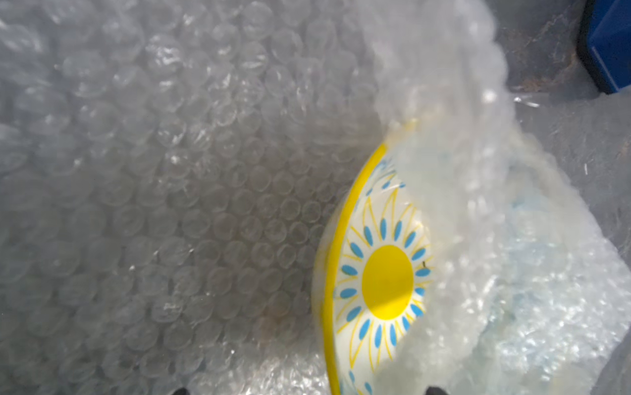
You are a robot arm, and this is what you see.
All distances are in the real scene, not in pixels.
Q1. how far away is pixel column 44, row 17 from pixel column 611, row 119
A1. 0.401 m

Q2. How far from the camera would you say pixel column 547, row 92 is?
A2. 0.247 m

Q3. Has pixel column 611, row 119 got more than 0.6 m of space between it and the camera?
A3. no

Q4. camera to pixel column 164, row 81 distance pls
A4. 0.113 m

